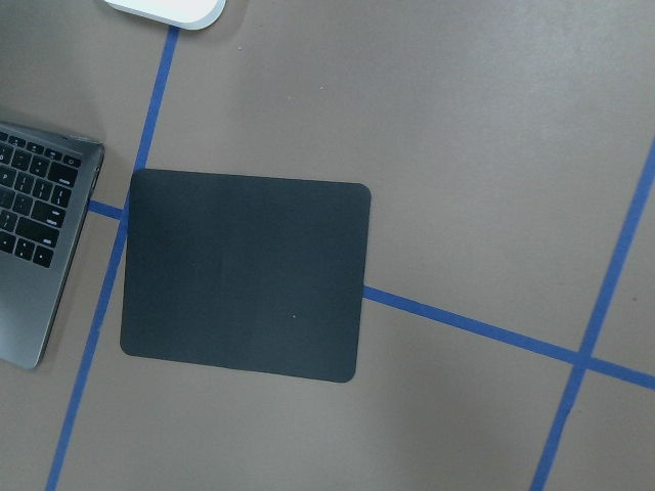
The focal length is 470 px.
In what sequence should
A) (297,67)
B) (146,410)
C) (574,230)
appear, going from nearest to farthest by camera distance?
(574,230), (297,67), (146,410)

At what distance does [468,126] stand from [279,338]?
0.230 m

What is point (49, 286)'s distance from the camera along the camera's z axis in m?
0.417

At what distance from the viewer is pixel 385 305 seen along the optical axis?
385 mm

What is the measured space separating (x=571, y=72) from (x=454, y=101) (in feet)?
0.292

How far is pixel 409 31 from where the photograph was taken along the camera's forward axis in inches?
14.79

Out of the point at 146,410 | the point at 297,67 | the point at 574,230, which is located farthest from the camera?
the point at 146,410

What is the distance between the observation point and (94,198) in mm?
418

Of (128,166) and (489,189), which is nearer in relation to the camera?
(489,189)

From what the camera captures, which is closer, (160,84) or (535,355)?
(535,355)

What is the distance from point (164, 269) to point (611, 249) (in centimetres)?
36.3

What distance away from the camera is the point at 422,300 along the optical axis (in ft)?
1.250

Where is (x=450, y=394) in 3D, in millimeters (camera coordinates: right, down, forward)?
(99, 121, 380)

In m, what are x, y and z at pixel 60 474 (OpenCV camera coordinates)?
(-0.244, 0.211, 0.430)

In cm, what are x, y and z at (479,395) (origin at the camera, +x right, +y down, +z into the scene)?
(12.1, 12.1, 37.7)

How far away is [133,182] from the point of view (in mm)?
411

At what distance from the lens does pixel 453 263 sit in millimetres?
377

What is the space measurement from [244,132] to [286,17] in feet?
0.327

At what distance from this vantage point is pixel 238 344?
40.3 cm

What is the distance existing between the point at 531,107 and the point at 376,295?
0.624ft

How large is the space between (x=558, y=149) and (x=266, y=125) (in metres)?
0.232

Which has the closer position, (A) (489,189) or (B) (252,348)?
(A) (489,189)

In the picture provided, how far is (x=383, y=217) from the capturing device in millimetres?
383
